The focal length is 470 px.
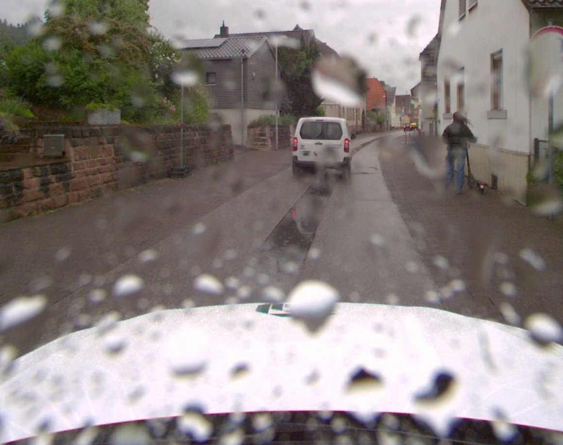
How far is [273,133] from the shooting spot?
26109mm

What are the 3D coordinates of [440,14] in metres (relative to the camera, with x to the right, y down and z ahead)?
(5.37, -6.89, 14.88)

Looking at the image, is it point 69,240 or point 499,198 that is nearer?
point 69,240

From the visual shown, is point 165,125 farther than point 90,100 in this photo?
Yes

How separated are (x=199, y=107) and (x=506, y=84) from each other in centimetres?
1190

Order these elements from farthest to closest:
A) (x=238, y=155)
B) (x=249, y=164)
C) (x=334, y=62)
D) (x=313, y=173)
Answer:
(x=334, y=62) → (x=238, y=155) → (x=249, y=164) → (x=313, y=173)

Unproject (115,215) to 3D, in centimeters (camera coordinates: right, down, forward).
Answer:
(-281, -16, 813)

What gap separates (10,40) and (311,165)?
362 inches

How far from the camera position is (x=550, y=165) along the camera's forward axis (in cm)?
802

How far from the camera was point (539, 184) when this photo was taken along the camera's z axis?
313 inches

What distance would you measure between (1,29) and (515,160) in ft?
43.3

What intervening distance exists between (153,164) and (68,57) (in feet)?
11.8

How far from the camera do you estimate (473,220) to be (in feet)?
24.6

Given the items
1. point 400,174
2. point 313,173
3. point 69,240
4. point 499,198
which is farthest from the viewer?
point 313,173

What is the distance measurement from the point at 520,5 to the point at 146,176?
910 centimetres

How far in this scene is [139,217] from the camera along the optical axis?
25.8 ft

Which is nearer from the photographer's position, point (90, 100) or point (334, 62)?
point (90, 100)

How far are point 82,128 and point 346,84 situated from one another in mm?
50981

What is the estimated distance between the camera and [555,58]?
660 cm

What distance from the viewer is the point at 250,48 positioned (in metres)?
26.3

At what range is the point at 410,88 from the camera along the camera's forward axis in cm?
4572

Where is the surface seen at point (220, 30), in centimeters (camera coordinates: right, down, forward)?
(-554, -1699, 4014)

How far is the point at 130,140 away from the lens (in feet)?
36.2
